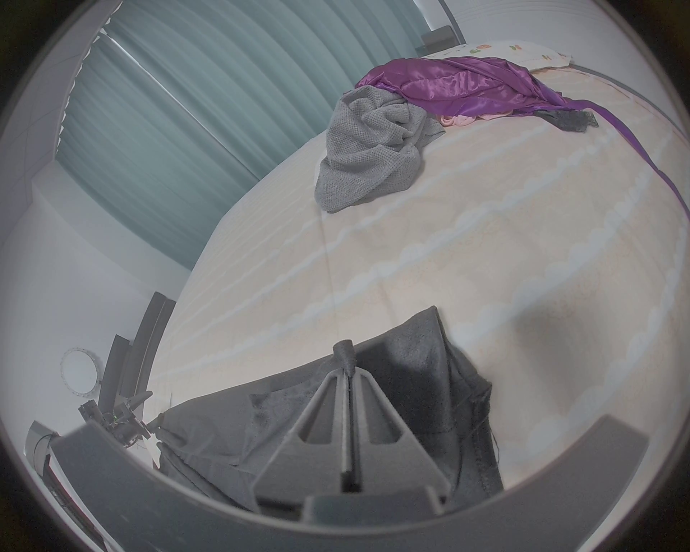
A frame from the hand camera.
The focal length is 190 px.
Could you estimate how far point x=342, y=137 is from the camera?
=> 20.8 cm
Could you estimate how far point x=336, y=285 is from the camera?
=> 18.4 cm
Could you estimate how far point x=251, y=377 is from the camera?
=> 18.4 cm
